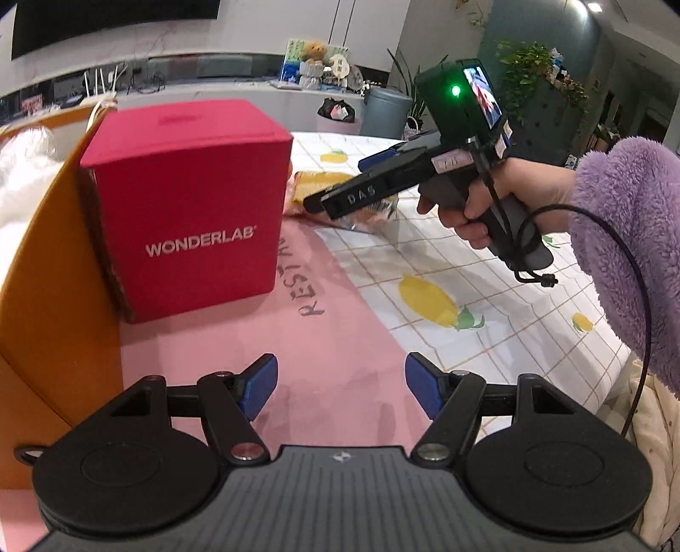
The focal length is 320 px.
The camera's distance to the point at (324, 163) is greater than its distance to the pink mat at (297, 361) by 23.9 cm.
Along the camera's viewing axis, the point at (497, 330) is 25.2 cm out.
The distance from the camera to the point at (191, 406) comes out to 8.7 cm.
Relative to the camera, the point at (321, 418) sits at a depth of 16.7 cm.
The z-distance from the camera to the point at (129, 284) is 16.1 cm.
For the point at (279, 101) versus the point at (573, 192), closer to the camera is the point at (573, 192).
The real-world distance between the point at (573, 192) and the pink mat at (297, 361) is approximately 23.6 cm.
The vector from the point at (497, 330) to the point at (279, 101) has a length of 160.0 cm.
